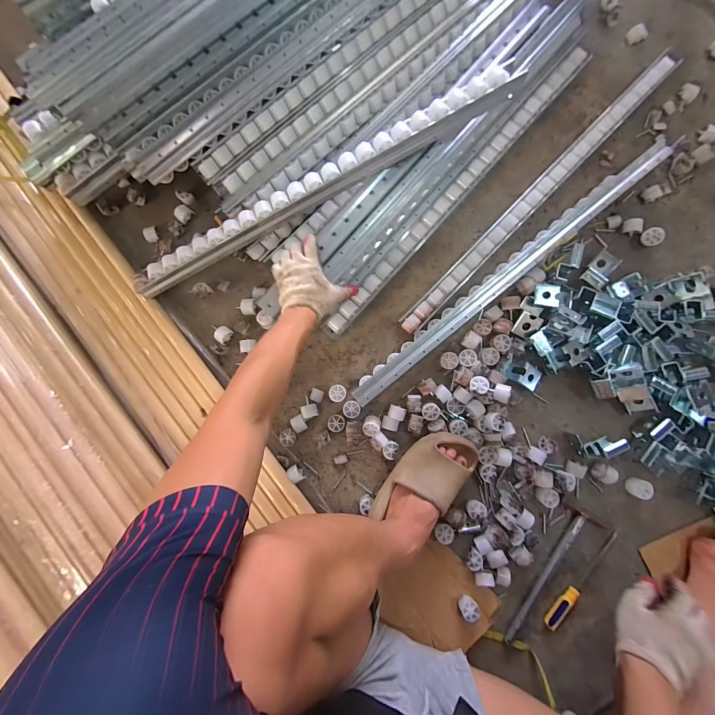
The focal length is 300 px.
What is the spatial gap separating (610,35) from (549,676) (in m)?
1.364

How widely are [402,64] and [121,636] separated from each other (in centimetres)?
88.3

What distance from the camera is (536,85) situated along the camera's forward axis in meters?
0.629

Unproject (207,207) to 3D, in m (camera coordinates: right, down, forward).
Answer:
(-0.335, -0.335, 0.669)

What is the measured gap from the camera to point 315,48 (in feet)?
1.844

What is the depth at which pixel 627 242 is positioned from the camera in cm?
64.3

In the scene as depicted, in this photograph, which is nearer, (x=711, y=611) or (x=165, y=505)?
(x=165, y=505)

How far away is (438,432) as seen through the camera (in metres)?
0.583

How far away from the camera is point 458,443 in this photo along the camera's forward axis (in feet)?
1.817

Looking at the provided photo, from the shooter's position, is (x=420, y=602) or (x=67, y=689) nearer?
(x=67, y=689)

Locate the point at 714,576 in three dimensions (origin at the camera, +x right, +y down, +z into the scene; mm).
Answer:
(647, 397, 544)

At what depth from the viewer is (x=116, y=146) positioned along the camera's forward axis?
1.746ft

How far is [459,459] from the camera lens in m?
0.565

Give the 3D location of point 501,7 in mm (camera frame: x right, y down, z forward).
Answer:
(286, -697, 598)

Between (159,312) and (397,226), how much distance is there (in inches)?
21.05

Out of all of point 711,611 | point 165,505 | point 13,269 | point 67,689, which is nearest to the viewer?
point 67,689

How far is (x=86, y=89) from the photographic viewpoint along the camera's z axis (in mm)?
488

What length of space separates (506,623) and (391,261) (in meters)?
0.746

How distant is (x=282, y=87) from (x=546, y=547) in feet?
3.410

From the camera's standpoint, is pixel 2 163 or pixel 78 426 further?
pixel 2 163

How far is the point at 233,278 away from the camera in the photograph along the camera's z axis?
2.159ft

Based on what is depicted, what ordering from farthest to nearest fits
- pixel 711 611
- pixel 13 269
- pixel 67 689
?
pixel 13 269, pixel 711 611, pixel 67 689

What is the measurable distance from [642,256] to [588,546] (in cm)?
60.9
